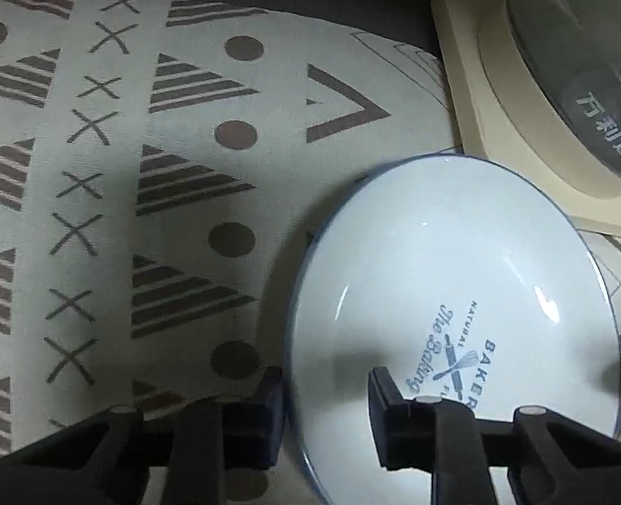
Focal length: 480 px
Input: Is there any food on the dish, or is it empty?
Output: It's empty
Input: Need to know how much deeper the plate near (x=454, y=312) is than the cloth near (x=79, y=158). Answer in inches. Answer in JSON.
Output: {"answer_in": 1.3}
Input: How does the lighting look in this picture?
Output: It's rather dim, with soft shadows and a few bright reflections on the glossy dish.
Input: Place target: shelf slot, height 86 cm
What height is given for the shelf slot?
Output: The shelf slot's height is given as 86 cm.
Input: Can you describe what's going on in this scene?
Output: A white plate with a blue rim and a blue bakery-themed print sits on a pale cloth patterned with brown triangles, dots and crosses. Black gripper jaws reach in from the bottom, with one on either side of the plate's left edge. A cream-coloured object with a dark, glossy part and white lettering is at the upper right.
